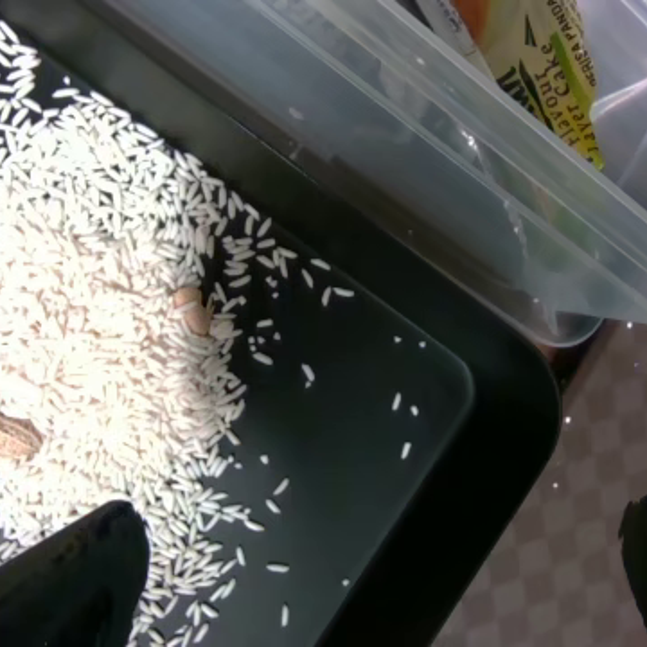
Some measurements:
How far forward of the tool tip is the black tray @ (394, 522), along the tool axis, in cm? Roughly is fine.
Something like 8 centimeters.
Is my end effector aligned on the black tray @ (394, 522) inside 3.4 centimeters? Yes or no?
no
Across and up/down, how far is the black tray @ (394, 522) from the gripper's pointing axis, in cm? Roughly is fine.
Go 1 centimeter to the right and 8 centimeters down.
